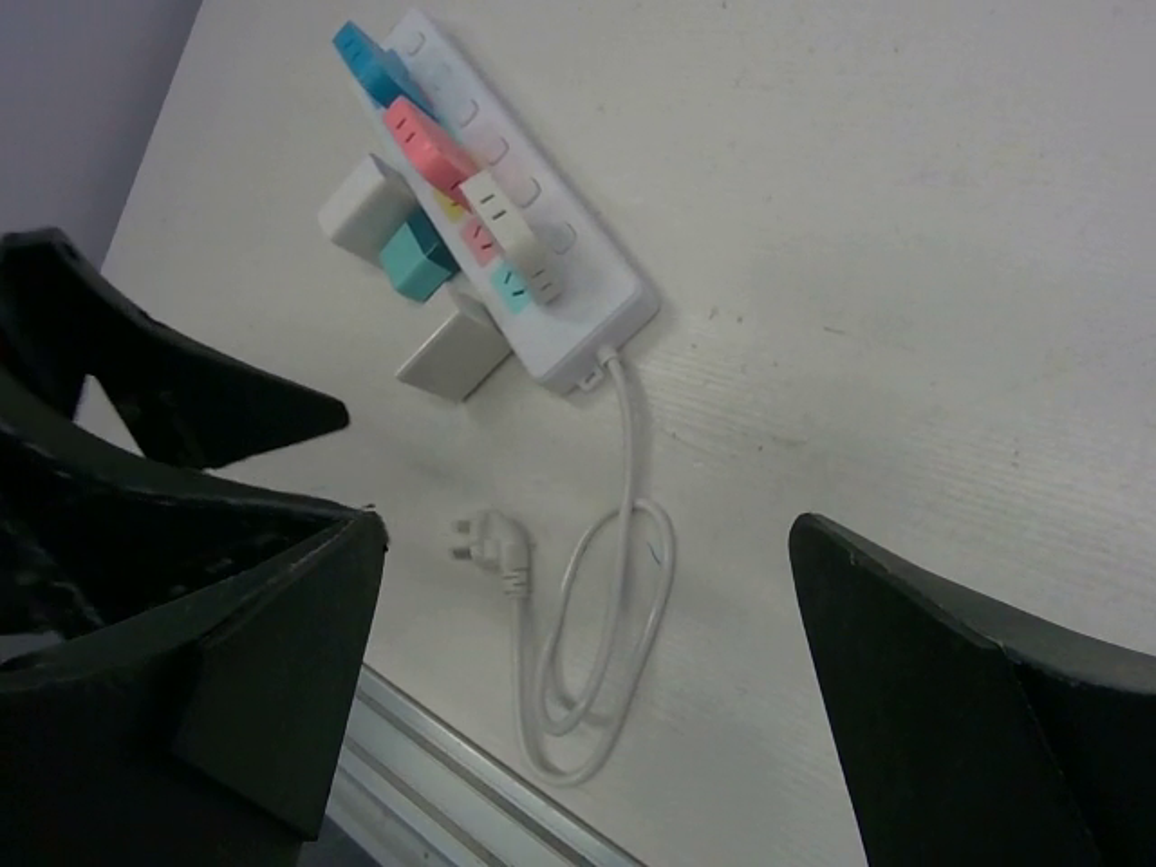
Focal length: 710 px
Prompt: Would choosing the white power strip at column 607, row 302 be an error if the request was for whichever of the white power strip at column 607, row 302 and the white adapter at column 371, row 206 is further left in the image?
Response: Yes

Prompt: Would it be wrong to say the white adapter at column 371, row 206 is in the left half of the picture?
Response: No

